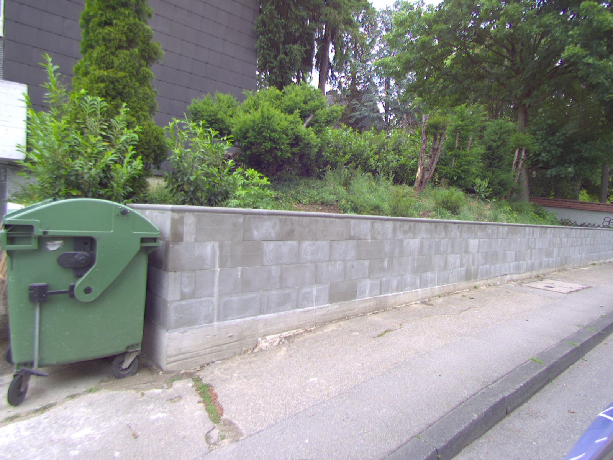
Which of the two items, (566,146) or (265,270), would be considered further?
(566,146)

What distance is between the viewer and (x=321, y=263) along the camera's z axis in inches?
176

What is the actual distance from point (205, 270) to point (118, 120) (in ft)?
7.92

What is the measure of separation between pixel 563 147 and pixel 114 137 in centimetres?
1792

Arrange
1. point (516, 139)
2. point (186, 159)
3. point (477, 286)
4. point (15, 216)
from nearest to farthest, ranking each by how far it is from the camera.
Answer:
point (15, 216) < point (186, 159) < point (477, 286) < point (516, 139)

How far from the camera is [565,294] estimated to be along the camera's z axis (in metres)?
6.94

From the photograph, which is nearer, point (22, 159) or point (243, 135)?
point (22, 159)

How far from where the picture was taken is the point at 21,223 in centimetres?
260

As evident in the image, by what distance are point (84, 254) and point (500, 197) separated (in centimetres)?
1361

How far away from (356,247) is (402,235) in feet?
3.19

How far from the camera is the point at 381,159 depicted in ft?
35.8

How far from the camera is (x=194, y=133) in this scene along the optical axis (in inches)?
220

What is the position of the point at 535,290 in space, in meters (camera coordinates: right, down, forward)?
(4.31, 1.10, 7.17)

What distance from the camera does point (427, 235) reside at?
5961mm

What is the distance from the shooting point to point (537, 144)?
17.0m

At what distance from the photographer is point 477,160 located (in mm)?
13572

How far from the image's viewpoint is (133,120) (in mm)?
4841

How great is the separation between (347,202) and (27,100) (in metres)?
4.91

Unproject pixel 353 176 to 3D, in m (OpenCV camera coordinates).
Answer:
(1.25, -1.33, 9.94)

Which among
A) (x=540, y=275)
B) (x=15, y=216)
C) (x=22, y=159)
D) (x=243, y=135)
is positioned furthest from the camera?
(x=540, y=275)

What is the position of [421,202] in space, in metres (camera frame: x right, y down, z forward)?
(2.86, -0.66, 9.43)

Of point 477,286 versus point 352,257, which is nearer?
point 352,257

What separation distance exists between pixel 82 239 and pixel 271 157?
157 inches
